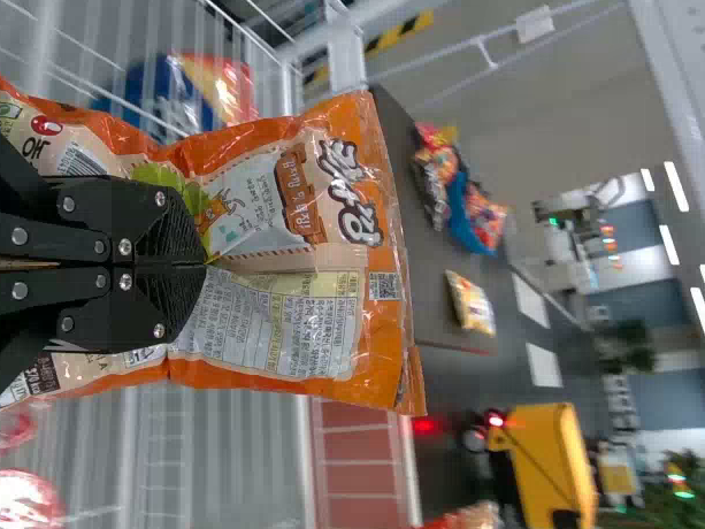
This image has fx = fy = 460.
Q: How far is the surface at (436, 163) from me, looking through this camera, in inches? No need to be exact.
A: About 56 inches from the camera.
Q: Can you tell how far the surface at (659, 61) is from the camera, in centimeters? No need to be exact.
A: Its depth is about 32 centimeters.
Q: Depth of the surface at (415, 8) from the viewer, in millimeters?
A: The surface at (415, 8) sits about 2004 millimeters away.
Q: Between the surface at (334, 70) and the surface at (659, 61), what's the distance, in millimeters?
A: About 1552 millimeters apart.
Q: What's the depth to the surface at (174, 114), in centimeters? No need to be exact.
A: Looks like 45 centimeters.
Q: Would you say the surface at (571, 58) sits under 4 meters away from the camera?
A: Yep
